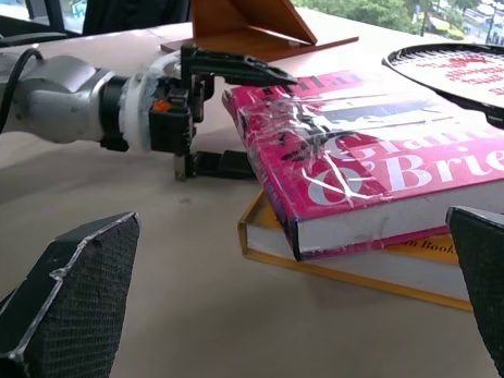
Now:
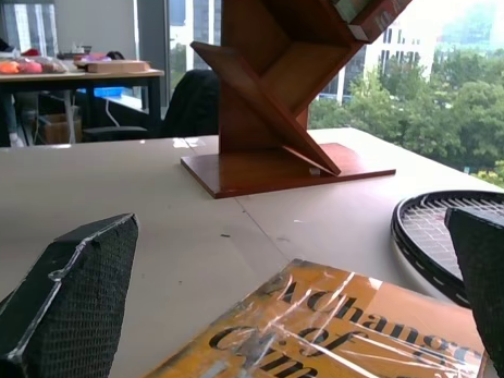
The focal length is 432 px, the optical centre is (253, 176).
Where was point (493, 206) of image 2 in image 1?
[450, 54]
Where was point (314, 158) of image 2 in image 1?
[289, 32]
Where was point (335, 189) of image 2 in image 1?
[316, 56]
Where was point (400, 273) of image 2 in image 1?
hidden
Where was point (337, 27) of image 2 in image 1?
out of view
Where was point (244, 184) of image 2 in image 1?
hidden
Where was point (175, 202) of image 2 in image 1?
hidden
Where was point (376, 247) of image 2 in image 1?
hidden
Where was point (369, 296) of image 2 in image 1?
hidden
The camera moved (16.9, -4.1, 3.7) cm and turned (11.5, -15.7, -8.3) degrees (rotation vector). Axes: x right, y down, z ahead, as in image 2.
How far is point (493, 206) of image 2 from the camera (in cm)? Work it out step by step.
In image 1: (450, 54)
Lens distortion: small
Corrected for the turn = (450, 54) rotated by (-11.5, 15.7, 8.3) degrees = (621, 173)
Disparity in x = 621 - 493 = 128 px
Pixels from centre = 621 - 253 = 368 px
Depth = (focal length * move right - pixels from centre * move ahead) / disparity = (432 * 16.9 - 368 * 3.7) / 128 = (7300.8 - 1361.6) / 128 = 5939.2 / 128 = 46.4 cm
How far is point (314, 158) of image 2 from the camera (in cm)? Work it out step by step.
In image 1: (289, 32)
Lens distortion: small
Corrected for the turn = (289, 32) rotated by (-11.5, 15.7, 8.3) degrees = (425, 133)
Disparity in x = 425 - 314 = 111 px
Pixels from centre = 425 - 253 = 172 px
Depth = (focal length * move right - pixels from centre * move ahead) / disparity = (432 * 16.9 - 172 * 3.7) / 111 = (7300.8 - 636.4) / 111 = 6664.4 / 111 = 60.0 cm
